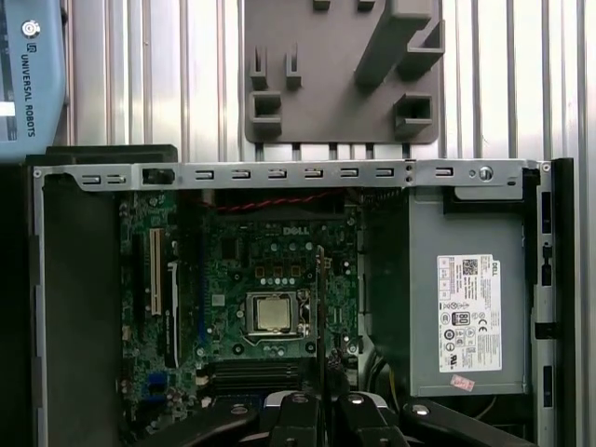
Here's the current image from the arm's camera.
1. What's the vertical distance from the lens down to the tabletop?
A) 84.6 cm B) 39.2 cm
B)
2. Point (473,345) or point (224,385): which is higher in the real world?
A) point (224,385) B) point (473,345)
B)
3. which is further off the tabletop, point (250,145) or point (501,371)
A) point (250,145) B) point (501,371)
B)
